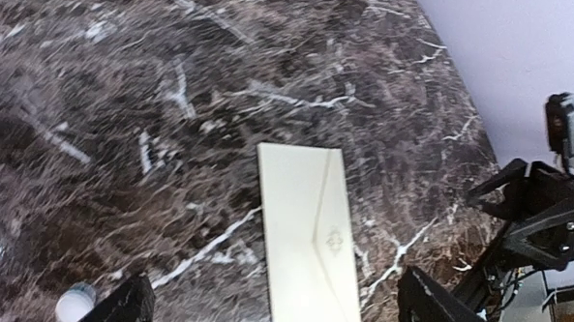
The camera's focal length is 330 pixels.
Question: Sweeping a vertical line from the image's left edge toward its right, would it reach the cream envelope before the small white cap at pixel (x=75, y=306)?
Answer: no

Question: If the cream envelope is dragged toward the small white cap at pixel (x=75, y=306), which side of the cream envelope leads, left or right?
Answer: left

Question: If someone said the cream envelope is nearer the camera than the small white cap at pixel (x=75, y=306), would they be right or wrong?
Answer: wrong

